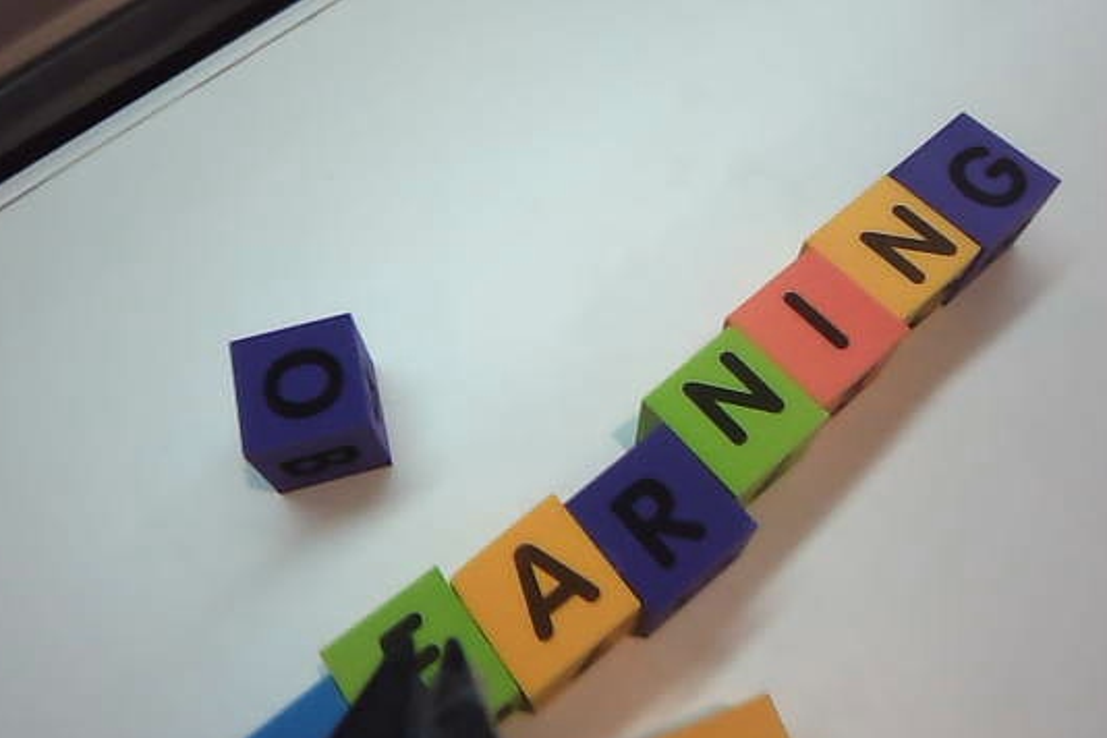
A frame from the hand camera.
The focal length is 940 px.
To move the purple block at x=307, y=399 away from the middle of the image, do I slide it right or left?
left
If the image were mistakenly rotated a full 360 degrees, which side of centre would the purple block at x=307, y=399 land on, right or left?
left
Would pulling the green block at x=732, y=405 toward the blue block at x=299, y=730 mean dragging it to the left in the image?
yes
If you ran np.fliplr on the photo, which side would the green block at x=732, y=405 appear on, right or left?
left
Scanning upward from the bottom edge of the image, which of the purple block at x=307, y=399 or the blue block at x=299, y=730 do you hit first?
the blue block
